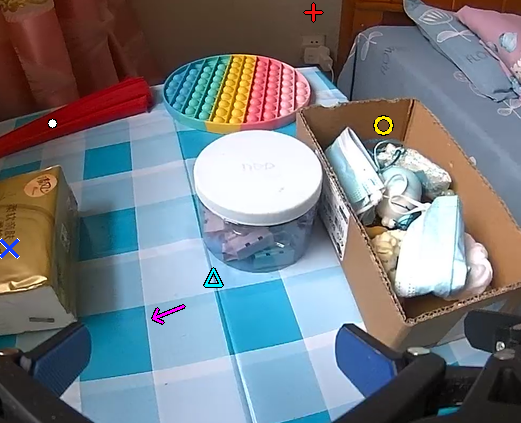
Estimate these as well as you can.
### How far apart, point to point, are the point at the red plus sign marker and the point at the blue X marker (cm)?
120.9

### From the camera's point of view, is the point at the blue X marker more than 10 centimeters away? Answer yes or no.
yes

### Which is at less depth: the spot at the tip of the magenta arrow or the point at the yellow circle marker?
spot at the tip of the magenta arrow

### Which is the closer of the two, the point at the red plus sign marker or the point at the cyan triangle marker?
point at the cyan triangle marker

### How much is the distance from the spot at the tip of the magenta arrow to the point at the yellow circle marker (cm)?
29.4

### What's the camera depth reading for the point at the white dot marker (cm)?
45.2

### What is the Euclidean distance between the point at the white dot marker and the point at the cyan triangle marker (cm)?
31.2

